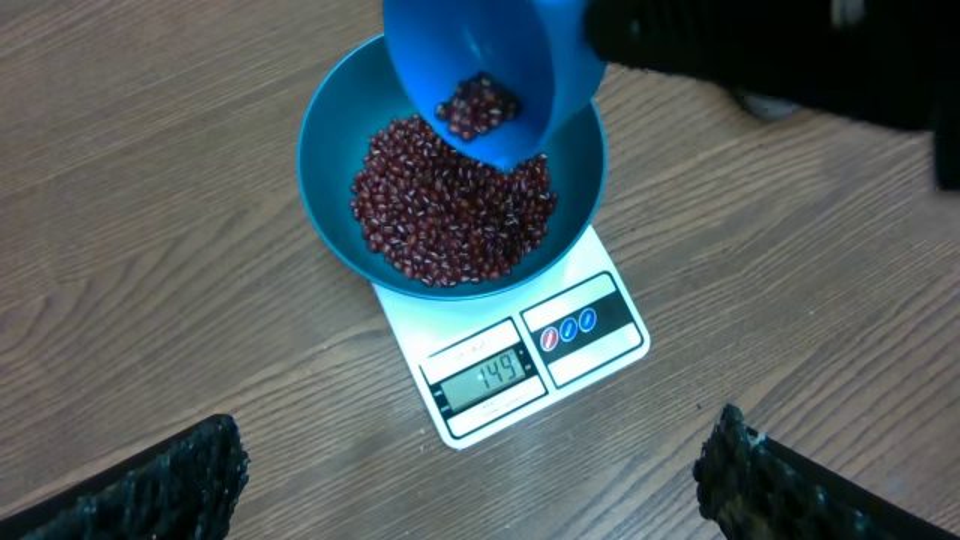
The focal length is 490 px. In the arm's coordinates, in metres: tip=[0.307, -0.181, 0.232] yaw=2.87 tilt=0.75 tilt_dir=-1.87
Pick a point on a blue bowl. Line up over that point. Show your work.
Blue bowl: at (333, 165)
Going straight down, the gripper lands at: (471, 425)
Offset right in the image ≈ -0.086 m
Offset up in the image ≈ 0.151 m
Image right, in the arm's axes = (cos(yaw), sin(yaw)) = (cos(2.87), sin(2.87)) = (-0.963, 0.268)
Image up, in the arm's axes = (-sin(yaw), cos(yaw)) = (-0.268, -0.963)
Move = offset right · image right + offset up · image up = -0.086 · (-0.963, 0.268) + 0.151 · (-0.268, -0.963) = (0.042, -0.168) m
Goal = tip + move = (0.307, -0.181) + (0.042, -0.168) = (0.349, -0.349) m
Length of the move = √(0.042² + (-0.168)²) = 0.173 m
Lined up before the move (within 0.02 m)? 0.173 ≥ 0.02, so no
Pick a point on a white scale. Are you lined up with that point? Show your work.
White scale: at (591, 353)
Going straight down, the gripper lands at: (471, 425)
Offset right in the image ≈ 0.080 m
Offset up in the image ≈ 0.046 m
Image right, in the arm's axes = (cos(yaw), sin(yaw)) = (cos(2.87), sin(2.87)) = (-0.963, 0.268)
Image up, in the arm's axes = (-sin(yaw), cos(yaw)) = (-0.268, -0.963)
Move = offset right · image right + offset up · image up = 0.080 · (-0.963, 0.268) + 0.046 · (-0.268, -0.963) = (-0.089, -0.023) m
Goal = tip + move = (0.307, -0.181) + (-0.089, -0.023) = (0.218, -0.204) m
Length of the move = √((-0.089)² + (-0.023)²) = 0.092 m
Lined up (within 0.02 m)? 0.092 ≥ 0.02, so no
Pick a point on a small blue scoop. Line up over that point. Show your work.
Small blue scoop: at (480, 54)
Going straight down, the gripper lands at: (471, 425)
Offset right in the image ≈ 0.002 m
Offset up in the image ≈ 0.146 m
Image right, in the arm's axes = (cos(yaw), sin(yaw)) = (cos(2.87), sin(2.87)) = (-0.963, 0.268)
Image up, in the arm's axes = (-sin(yaw), cos(yaw)) = (-0.268, -0.963)
Move = offset right · image right + offset up · image up = 0.002 · (-0.963, 0.268) + 0.146 · (-0.268, -0.963) = (-0.041, -0.140) m
Goal = tip + move = (0.307, -0.181) + (-0.041, -0.140) = (0.266, -0.321) m
Length of the move = √((-0.041)² + (-0.140)²) = 0.146 m
Lined up before the move (within 0.02 m)? 0.146 ≥ 0.02, so no
